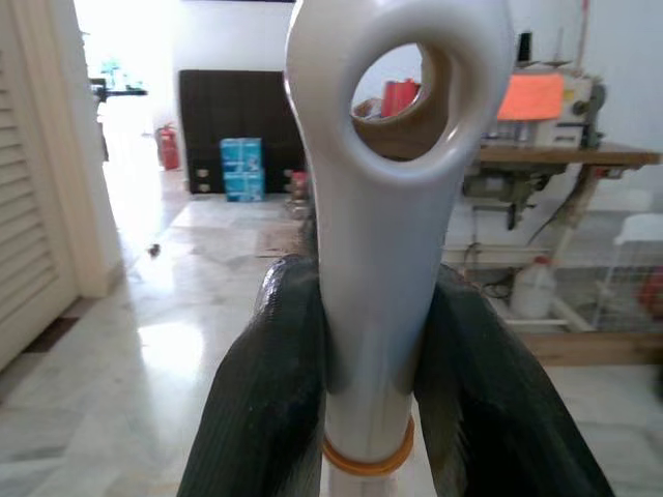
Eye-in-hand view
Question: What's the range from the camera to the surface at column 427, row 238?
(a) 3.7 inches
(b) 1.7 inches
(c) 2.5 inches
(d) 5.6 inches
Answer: (c) 2.5 inches

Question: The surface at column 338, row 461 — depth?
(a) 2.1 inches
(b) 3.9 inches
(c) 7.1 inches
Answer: (b) 3.9 inches

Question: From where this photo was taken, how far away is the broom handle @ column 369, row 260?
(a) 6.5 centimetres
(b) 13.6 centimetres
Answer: (a) 6.5 centimetres

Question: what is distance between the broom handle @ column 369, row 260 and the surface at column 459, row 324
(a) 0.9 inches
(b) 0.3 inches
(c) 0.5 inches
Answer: (a) 0.9 inches

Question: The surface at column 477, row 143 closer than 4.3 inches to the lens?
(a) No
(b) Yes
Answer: (b) Yes

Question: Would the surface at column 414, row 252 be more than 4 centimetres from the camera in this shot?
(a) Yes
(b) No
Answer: (a) Yes

